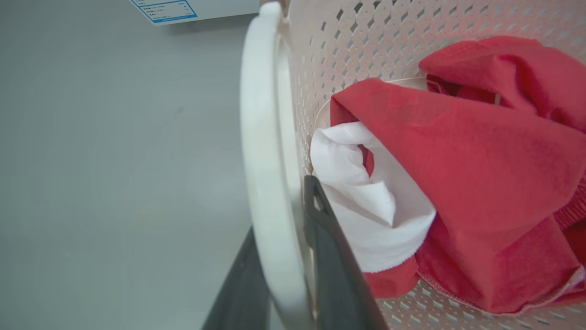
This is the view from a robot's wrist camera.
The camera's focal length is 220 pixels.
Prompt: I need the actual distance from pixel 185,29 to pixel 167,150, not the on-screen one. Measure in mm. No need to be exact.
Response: Around 170 mm.

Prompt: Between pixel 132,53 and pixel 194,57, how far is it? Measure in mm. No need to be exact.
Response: Around 89 mm.

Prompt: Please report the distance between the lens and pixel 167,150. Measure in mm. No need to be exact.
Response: Around 271 mm.

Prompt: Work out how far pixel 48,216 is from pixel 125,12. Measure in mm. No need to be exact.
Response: Around 286 mm.

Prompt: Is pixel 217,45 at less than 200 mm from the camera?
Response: No.

